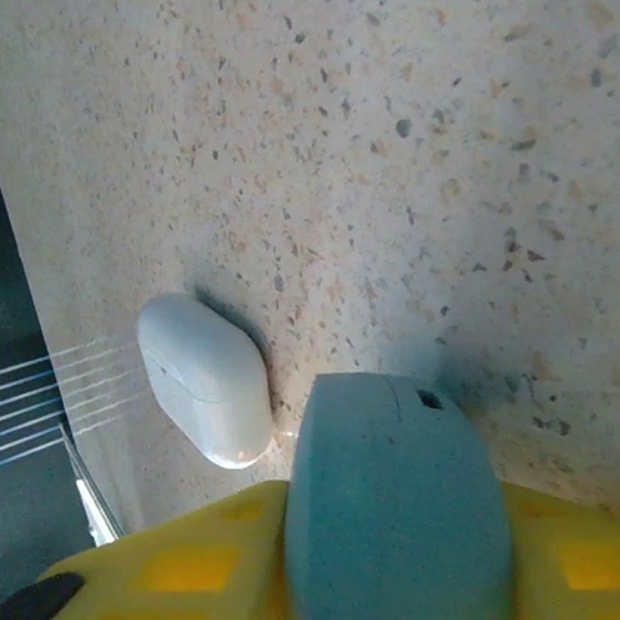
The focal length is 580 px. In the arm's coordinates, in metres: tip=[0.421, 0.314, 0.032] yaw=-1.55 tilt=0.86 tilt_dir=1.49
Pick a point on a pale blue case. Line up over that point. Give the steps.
Pale blue case: pixel (397, 503)
Spot straight below the gripper: (476, 456)
Offset right in the image: about 0.014 m (measured parallel to the ground, though from here the point appears left of the landing spot)
Offset up in the image: about 0.019 m (measured parallel to the ground, though from here the point appears below the landing spot)
Image right, in the arm's axes = (cos(yaw), sin(yaw)) = (cos(-1.55), sin(-1.55)) = (0.021, -1.000)
Image up, in the arm's axes = (-sin(yaw), cos(yaw)) = (1.000, 0.021)
Move = offset right * image right + offset up * image up = 0.014 * (0.021, -1.000) + 0.019 * (1.000, 0.021) = (0.019, -0.014) m
Goal = tip + move = (0.421, 0.314) + (0.019, -0.014) = (0.440, 0.300) m
Length of the move = sqrt(0.019^2 + (-0.014)^2) = 0.024 m
Lined up before the move (within 0.02 m)? 0.024 >= 0.02, so no
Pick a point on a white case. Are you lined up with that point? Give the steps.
White case: pixel (204, 381)
Spot straight below the gripper: (476, 456)
Offset right in the image: about -0.079 m
Offset up in the image: about -0.011 m (measured parallel to the ground, though from here the point appears above the landing spot)
Image right, in the arm's axes = (cos(yaw), sin(yaw)) = (cos(-1.55), sin(-1.55)) = (0.021, -1.000)
Image up, in the arm's axes = (-sin(yaw), cos(yaw)) = (1.000, 0.021)
Move = offset right * image right + offset up * image up = -0.079 * (0.021, -1.000) + (-0.011) * (1.000, 0.021) = (-0.013, 0.079) m
Goal = tip + move = (0.421, 0.314) + (-0.013, 0.079) = (0.408, 0.393) m
Length of the move = sqrt((-0.013)^2 + 0.079^2) = 0.080 m
Lined up (within 0.02 m)? 0.080 >= 0.02, so no
